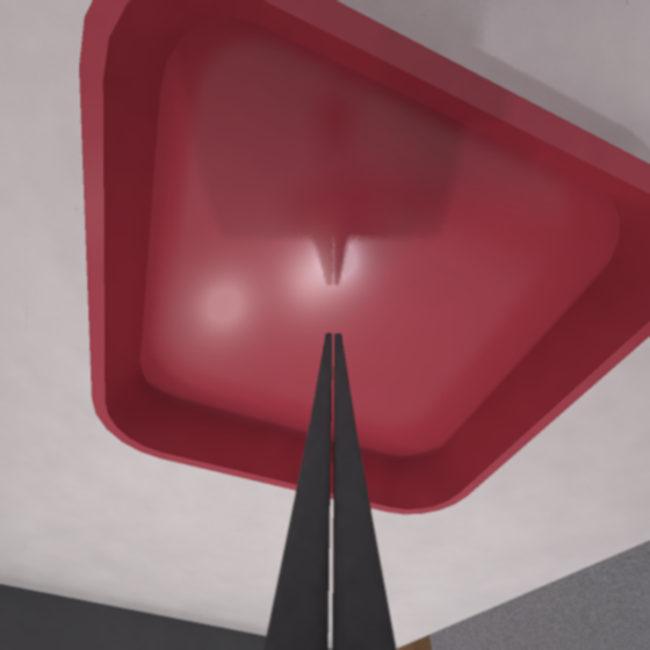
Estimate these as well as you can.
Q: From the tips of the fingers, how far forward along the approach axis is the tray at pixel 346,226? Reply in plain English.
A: The gripper's remaining advance to be level with the tray at pixel 346,226 is 0.043 meters.
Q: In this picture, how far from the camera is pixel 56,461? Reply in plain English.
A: The distance between the lens and pixel 56,461 is 0.267 meters.
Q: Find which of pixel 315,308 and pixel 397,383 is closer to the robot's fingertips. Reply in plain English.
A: Looking at pixel 315,308 and pixel 397,383, the one closer to the robot's fingers is pixel 315,308.
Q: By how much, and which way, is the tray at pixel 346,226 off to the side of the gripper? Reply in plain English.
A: Taken left-right from the claw, the tray at pixel 346,226 is located 0.006 meters right.
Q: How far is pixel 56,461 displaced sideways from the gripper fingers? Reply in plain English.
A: Compared with the fingertips, pixel 56,461 sits off to the side by 0.236 meters left.
